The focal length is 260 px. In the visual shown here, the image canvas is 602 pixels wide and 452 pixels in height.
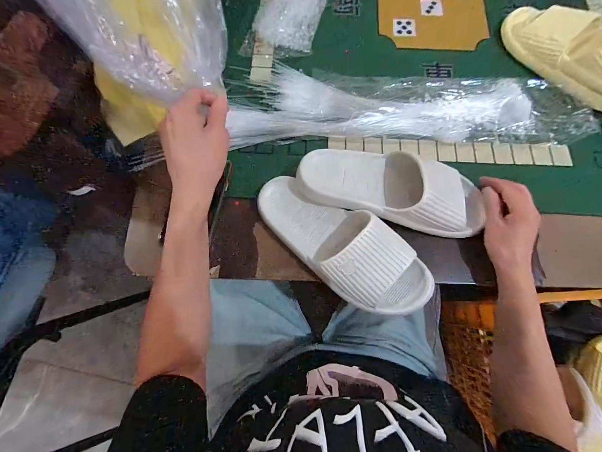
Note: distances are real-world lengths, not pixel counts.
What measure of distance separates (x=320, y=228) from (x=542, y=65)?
0.493 m

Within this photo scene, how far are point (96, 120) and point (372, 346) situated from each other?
0.551m

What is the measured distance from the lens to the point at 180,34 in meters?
0.361

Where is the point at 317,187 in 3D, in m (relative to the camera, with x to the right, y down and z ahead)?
(0.025, -0.056, 0.380)

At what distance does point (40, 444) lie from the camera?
0.781 meters

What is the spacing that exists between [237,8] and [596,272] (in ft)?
3.000

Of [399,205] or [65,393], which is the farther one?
[65,393]

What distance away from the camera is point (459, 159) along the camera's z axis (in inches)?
17.20

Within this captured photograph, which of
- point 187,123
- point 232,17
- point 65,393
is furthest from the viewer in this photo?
point 65,393

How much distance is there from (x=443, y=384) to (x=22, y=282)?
696mm

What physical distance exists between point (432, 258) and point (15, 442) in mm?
1188

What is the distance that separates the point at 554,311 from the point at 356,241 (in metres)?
0.710

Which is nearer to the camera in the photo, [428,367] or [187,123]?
[187,123]

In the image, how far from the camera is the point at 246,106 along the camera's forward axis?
453 millimetres

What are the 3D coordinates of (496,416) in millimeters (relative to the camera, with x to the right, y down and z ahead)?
(265, 257, 353)

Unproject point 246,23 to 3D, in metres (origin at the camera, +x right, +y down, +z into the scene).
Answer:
(-0.103, -0.389, 0.502)

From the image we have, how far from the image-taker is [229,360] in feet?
1.463

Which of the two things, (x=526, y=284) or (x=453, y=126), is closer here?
(x=526, y=284)

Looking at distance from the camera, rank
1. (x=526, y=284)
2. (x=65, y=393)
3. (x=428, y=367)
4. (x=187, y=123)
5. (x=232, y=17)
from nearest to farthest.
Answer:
(x=187, y=123) → (x=526, y=284) → (x=428, y=367) → (x=232, y=17) → (x=65, y=393)

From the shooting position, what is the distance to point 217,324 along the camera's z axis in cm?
46.5

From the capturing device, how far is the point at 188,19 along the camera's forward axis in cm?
37.0

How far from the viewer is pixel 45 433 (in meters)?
0.792

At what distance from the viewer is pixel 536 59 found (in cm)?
45.9
